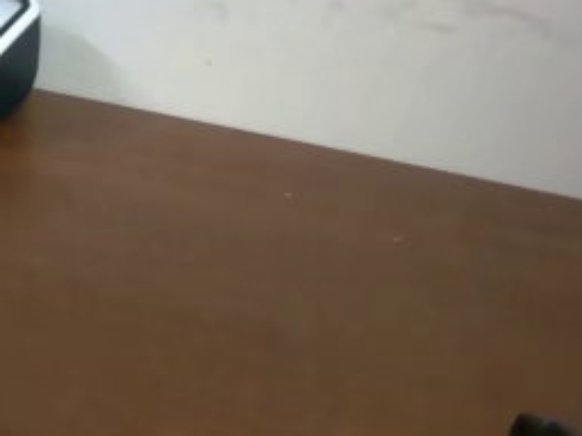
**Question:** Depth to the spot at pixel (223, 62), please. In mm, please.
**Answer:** 615

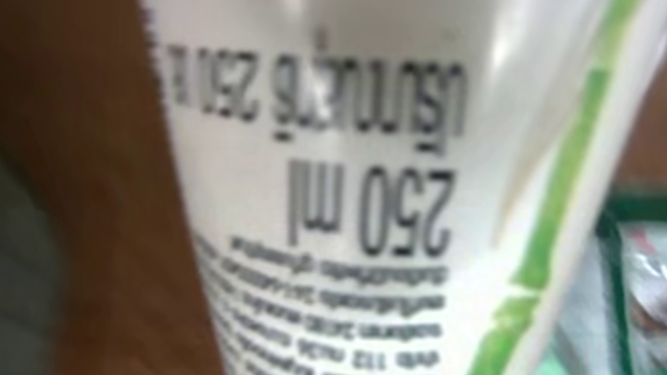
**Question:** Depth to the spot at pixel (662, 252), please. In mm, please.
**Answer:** 435

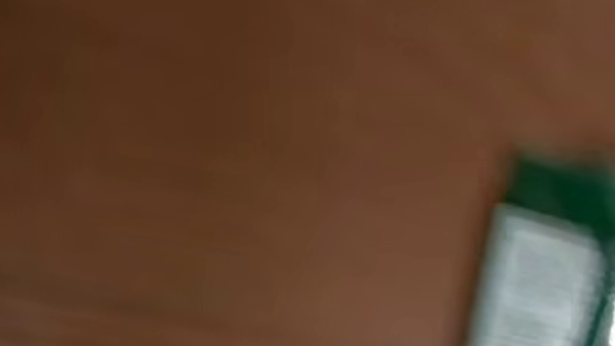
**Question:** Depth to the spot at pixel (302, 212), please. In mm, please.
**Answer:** 346

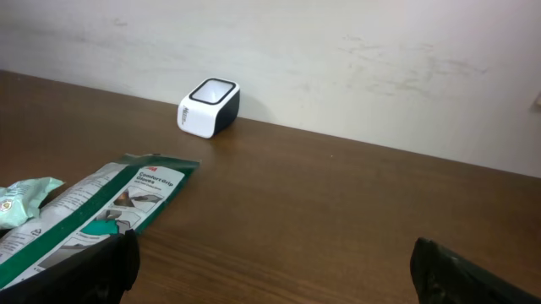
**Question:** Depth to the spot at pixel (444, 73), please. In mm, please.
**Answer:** 523

